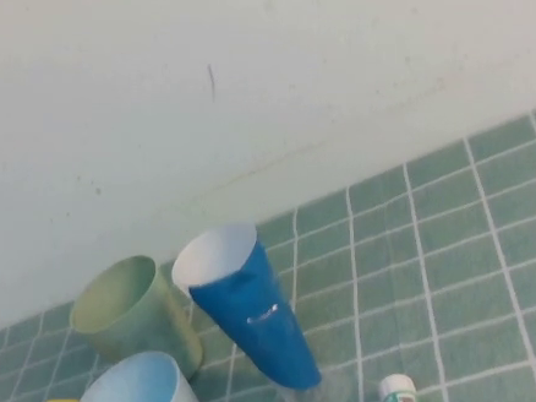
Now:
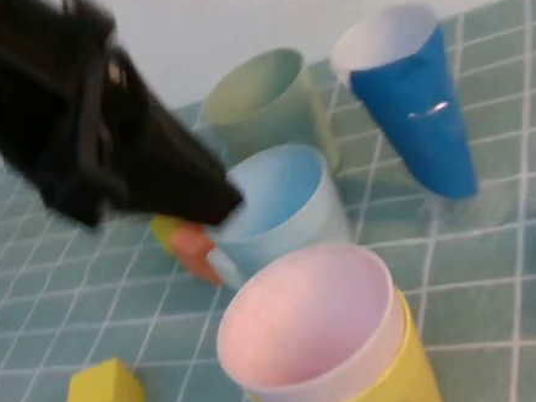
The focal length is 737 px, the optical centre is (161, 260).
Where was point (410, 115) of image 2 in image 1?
[247, 320]
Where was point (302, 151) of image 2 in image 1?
[157, 358]
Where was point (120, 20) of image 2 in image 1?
out of view
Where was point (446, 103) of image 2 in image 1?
[277, 306]
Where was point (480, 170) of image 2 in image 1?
[322, 358]
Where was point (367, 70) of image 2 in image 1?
[203, 285]
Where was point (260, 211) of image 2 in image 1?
out of view
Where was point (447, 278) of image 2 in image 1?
out of view
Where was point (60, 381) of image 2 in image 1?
out of view
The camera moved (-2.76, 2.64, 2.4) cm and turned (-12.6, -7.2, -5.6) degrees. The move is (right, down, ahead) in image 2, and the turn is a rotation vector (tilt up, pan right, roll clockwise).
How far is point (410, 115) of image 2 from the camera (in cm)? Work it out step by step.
Same point in image 1: (247, 320)
Lens distortion: small
Corrected for the turn = (247, 320) rotated by (12.6, 7.2, 5.6) degrees = (345, 170)
Disparity in x = 345 - 410 = -65 px
Pixels from centre = 345 - 161 = 184 px
Depth = (focal length * move right - pixels from centre * move ahead) / disparity = (737 * (-2.76) - 184 * 2.4) / (-65) = (-2034.12 - 441.6) / (-65) = -2475.72 / (-65) = 38.1 cm
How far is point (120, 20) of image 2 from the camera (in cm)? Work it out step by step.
Same point in image 1: out of view, so can't triangulate
Depth by eye: about 72.6 cm
